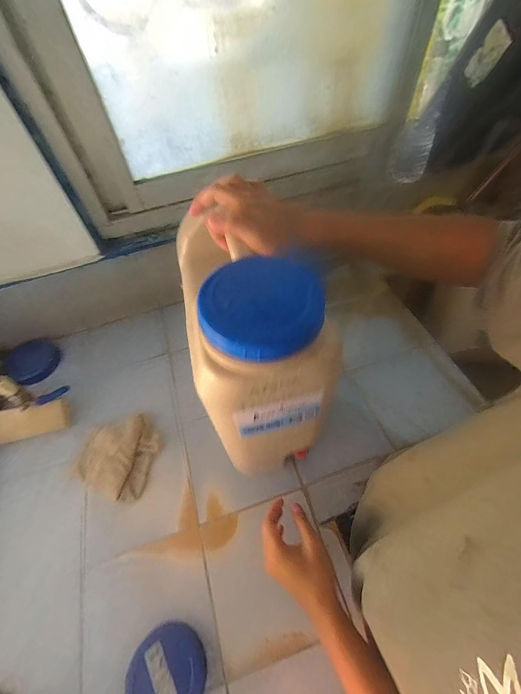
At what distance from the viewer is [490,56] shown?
549 mm

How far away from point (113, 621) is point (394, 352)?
0.740 meters

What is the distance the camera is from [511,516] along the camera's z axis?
22.0 cm

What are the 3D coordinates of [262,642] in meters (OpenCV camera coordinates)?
(0.003, 0.442, 0.448)

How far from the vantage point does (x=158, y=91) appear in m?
0.564

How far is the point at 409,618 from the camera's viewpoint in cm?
27.2

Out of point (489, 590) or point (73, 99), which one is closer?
point (489, 590)

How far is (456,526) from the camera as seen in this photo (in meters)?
0.259

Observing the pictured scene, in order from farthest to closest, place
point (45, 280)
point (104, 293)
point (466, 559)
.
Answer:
1. point (104, 293)
2. point (45, 280)
3. point (466, 559)

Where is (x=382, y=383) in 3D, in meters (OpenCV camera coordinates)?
(0.280, 0.083, 0.685)

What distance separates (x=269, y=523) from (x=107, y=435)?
15.00 inches

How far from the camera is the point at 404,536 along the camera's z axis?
0.307 metres

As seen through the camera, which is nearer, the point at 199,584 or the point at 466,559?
the point at 466,559

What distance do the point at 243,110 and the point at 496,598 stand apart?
82.3 centimetres

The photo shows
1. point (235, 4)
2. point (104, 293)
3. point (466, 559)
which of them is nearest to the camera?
point (466, 559)

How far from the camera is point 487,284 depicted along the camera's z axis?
1.166 ft

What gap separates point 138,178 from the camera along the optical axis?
65.6 cm

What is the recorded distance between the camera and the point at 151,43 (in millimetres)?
510

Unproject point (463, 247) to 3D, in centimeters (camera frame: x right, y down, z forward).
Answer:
(23.2, -11.4, 34.2)

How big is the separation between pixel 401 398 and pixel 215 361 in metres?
0.527

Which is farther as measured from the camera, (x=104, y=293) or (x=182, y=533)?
(x=104, y=293)

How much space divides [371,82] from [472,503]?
1.111 metres

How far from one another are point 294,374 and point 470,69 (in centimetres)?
74.2
